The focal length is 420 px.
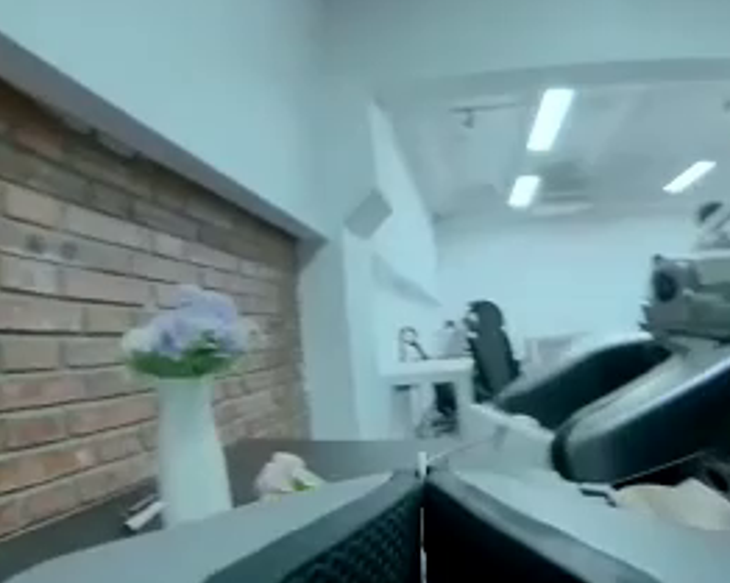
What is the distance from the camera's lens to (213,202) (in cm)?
113.7

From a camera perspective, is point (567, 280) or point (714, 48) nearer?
point (714, 48)

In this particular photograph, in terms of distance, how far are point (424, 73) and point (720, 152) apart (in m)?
3.58

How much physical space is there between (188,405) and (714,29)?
2.41m

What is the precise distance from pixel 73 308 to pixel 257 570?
2.560ft

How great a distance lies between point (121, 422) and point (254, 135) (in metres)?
0.81

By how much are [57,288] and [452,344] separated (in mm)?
3927

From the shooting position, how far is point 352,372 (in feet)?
5.26

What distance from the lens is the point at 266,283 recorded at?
1.41 metres

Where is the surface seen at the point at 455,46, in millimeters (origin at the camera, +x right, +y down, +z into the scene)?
(394, -1100, 1674)

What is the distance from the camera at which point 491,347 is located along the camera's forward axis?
253.2 centimetres

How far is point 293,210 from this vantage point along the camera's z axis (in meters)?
1.38

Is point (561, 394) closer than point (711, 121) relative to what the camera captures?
Yes

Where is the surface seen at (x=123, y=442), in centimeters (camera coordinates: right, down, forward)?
(-46.3, 29.2, 74.3)

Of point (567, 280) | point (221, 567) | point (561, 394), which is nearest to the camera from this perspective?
point (221, 567)

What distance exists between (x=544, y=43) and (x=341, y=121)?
38.21 inches

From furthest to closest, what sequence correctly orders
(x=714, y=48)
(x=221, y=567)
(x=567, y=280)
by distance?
(x=567, y=280) > (x=714, y=48) > (x=221, y=567)

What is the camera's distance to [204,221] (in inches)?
43.10

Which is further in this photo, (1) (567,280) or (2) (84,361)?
(1) (567,280)

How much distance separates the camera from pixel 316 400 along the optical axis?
1.62 metres

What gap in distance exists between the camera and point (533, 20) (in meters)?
1.58

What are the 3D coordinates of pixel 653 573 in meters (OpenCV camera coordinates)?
(0.047, 0.048, 0.055)

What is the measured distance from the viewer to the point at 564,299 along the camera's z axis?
15.070ft
